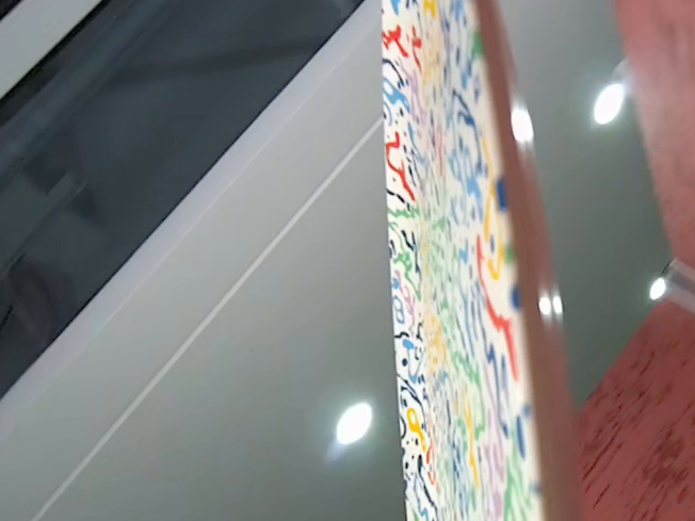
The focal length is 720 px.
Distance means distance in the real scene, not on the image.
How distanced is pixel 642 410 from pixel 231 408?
57.45 inches

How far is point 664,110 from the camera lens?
2.155 feet

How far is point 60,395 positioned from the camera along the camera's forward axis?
1863 mm

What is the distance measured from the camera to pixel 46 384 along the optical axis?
1829 mm

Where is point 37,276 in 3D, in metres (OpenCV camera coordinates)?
(-0.713, 0.049, 2.101)

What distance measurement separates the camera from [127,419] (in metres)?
1.985

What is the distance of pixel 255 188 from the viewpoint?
1.911 metres

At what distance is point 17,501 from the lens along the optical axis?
191.2 centimetres

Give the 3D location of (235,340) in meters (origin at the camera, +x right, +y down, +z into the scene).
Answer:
(-0.266, 0.202, 2.066)

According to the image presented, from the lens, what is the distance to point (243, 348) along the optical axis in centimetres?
209.7

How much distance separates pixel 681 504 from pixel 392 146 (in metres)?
0.775

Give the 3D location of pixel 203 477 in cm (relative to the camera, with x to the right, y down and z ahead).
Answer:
(-37.5, 57.8, 221.2)

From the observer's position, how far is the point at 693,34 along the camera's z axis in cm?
54.0

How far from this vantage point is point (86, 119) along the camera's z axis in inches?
80.50
